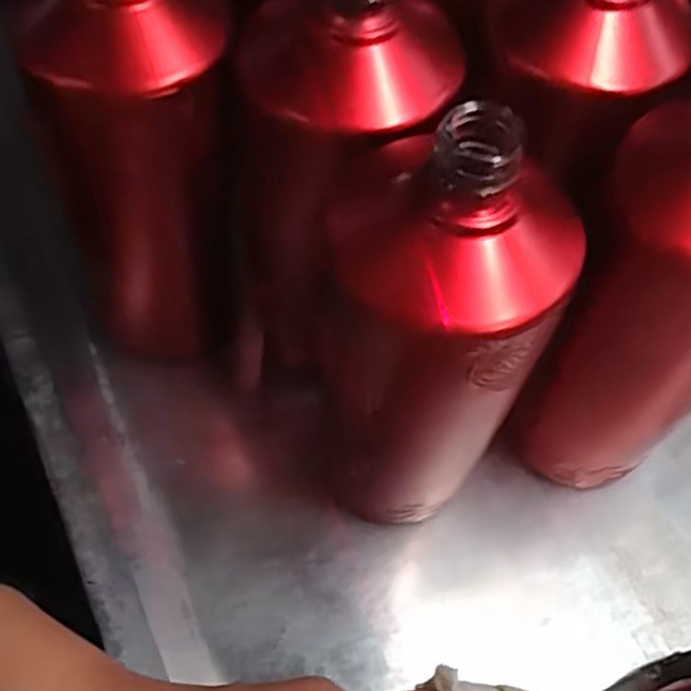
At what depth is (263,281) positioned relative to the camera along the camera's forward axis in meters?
0.42

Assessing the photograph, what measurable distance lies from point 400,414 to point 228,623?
0.13 meters

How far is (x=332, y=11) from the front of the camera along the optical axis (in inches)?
11.77

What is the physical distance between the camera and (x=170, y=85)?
303mm

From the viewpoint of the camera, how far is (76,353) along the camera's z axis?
44.0 cm

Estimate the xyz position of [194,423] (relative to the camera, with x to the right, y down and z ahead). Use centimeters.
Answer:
(-8.2, 4.4, 42.3)

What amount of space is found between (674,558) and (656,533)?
0.051 feet

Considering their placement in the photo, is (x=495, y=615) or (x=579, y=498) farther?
(x=579, y=498)

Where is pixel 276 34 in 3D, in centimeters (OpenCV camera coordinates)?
(-2.6, -11.3, 31.3)

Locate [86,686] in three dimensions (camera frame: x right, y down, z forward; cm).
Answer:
(-8.5, 11.1, 24.3)

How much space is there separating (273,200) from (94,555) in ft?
0.62

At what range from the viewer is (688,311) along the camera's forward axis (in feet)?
0.93

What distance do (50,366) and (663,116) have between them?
321 millimetres

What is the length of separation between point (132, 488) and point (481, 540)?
180 millimetres

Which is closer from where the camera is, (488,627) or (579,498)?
(488,627)

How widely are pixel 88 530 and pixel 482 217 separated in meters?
0.25

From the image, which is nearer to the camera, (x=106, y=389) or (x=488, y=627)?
(x=488, y=627)

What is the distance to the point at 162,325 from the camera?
437mm

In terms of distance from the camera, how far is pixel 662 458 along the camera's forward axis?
0.45 meters

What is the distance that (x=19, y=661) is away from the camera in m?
0.25

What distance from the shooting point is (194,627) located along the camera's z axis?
1.179ft
